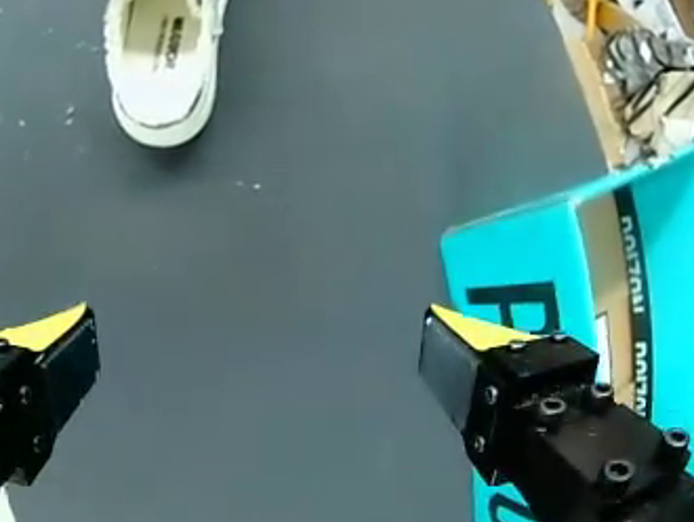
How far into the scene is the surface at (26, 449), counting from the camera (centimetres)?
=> 6.6
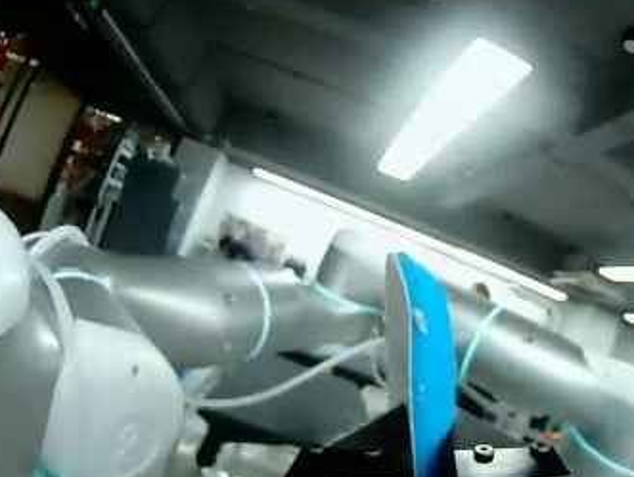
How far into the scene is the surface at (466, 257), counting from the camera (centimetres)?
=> 479.7
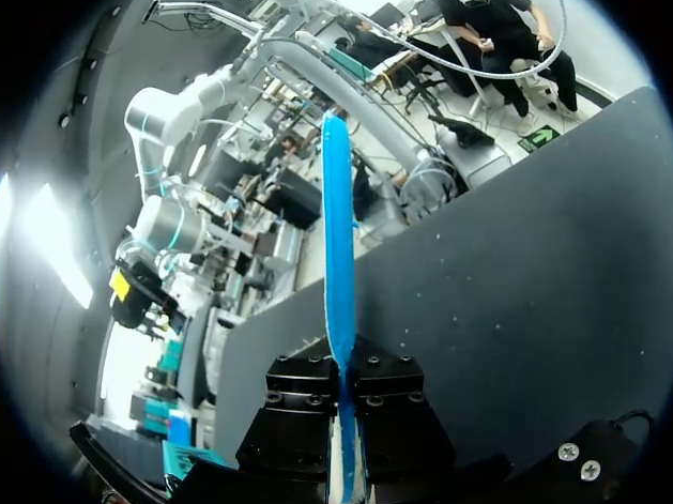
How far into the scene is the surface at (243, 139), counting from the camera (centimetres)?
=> 450.7
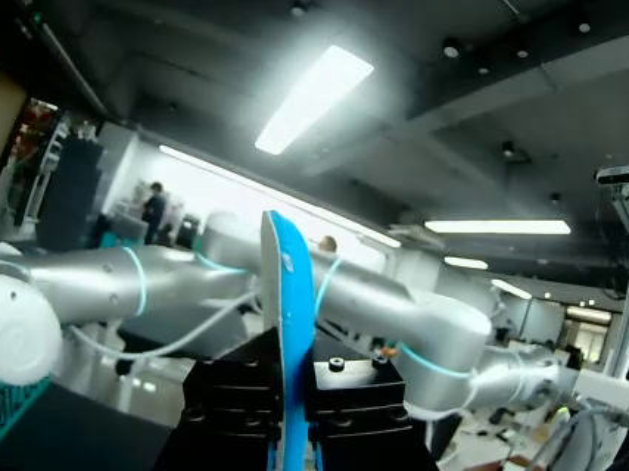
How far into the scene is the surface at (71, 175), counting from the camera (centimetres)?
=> 144.4
